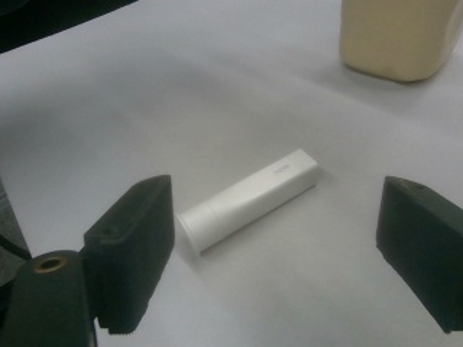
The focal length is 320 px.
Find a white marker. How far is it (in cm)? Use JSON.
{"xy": [248, 198], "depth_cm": 17.9}
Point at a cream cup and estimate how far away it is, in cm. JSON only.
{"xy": [404, 36], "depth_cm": 23.2}
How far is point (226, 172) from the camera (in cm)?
22.4
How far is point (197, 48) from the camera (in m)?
0.36
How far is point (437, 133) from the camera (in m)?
0.22
